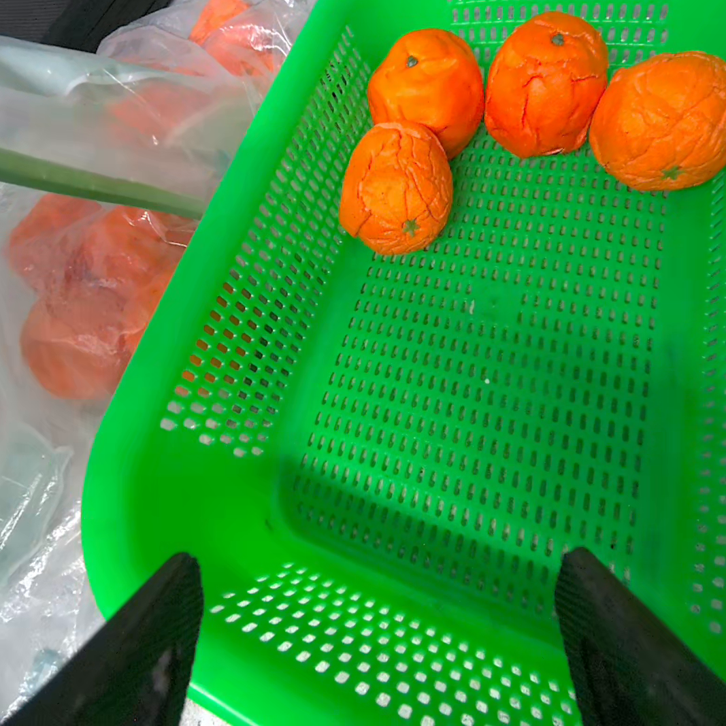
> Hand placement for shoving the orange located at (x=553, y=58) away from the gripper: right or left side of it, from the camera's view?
Left
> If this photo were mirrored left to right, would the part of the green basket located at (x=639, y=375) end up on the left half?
Yes
